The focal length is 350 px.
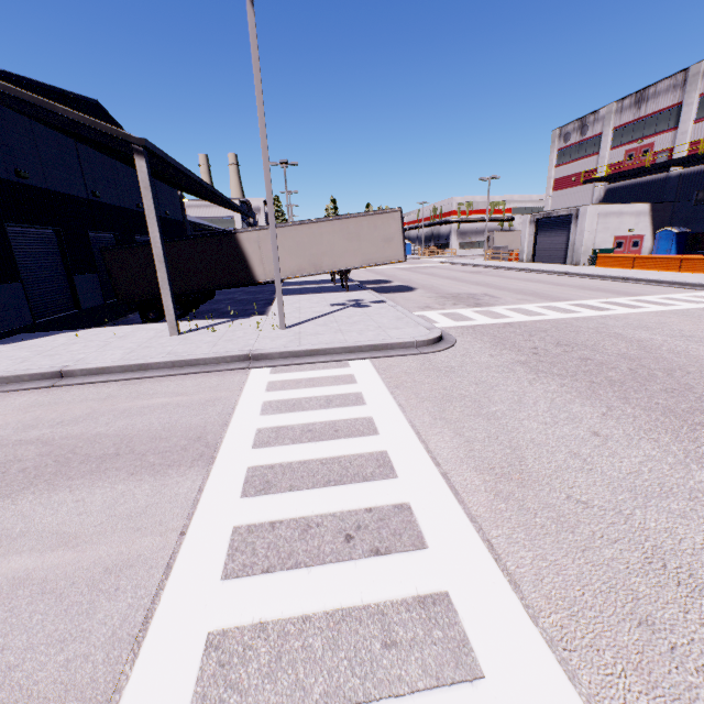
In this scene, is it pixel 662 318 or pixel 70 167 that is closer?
pixel 662 318

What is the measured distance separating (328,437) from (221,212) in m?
56.9

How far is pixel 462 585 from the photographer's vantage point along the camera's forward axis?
9.54 ft

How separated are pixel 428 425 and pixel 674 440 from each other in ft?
10.8

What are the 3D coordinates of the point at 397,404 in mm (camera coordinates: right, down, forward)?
(813, 930, 6266)

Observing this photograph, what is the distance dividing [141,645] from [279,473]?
82.2 inches

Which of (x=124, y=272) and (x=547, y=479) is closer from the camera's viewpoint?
(x=547, y=479)

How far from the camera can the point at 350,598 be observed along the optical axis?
2.84 m

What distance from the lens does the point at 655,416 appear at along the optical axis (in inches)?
215

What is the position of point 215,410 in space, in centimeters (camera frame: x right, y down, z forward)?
(-245, 105, 630)

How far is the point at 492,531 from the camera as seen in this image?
3.43 m

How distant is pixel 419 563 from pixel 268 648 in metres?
1.36

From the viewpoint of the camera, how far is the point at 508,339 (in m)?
10.0

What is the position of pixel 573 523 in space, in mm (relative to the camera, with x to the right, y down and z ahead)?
(2200, 1698, 3494)

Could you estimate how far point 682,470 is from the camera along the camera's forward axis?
165 inches

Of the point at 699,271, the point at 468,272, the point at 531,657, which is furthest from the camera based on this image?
the point at 468,272

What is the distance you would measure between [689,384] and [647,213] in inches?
1276

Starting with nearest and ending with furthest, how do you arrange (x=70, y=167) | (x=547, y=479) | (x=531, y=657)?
(x=531, y=657), (x=547, y=479), (x=70, y=167)

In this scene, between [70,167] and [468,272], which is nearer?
[70,167]

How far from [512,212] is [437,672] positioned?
269ft

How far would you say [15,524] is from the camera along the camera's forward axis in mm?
3797

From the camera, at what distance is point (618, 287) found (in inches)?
744

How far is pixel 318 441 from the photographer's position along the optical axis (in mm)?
5168
